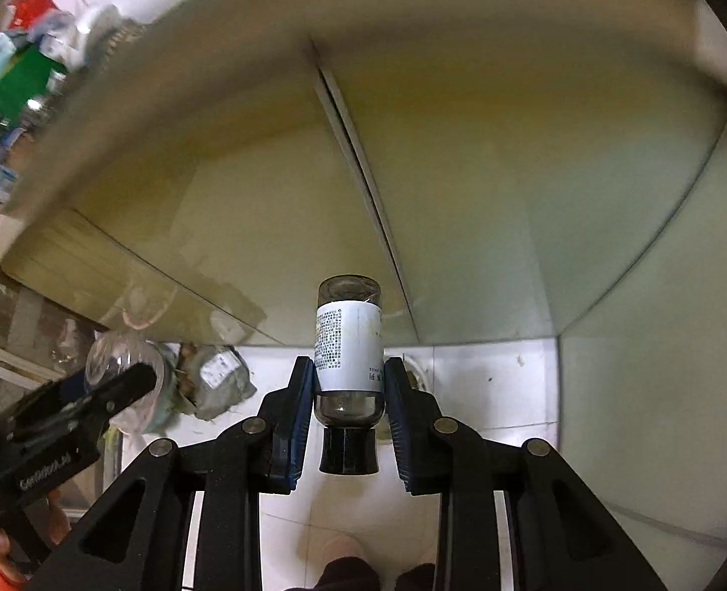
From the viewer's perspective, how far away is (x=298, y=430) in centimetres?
8.1

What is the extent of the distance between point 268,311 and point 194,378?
1.535 feet

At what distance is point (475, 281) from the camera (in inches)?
14.52

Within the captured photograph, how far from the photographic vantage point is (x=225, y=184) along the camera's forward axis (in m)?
0.219

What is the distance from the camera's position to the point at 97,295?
0.511 meters

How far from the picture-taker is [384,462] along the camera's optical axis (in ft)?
2.163

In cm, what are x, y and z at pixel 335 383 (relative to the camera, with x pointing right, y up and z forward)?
(-1.0, -3.2, 10.8)

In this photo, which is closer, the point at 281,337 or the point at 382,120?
the point at 382,120

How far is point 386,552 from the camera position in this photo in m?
0.559

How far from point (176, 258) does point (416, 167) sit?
0.315 metres

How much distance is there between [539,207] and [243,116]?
0.785ft

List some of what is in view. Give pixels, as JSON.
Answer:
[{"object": "small dark glass bottle", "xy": [349, 341]}]

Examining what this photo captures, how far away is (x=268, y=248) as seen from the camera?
1.038ft

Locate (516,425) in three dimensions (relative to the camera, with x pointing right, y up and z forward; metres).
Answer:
(0.364, -0.304, 0.616)

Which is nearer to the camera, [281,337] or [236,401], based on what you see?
[281,337]

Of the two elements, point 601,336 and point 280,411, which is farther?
point 601,336

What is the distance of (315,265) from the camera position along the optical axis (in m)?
0.351

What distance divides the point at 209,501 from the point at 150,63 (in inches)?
7.61
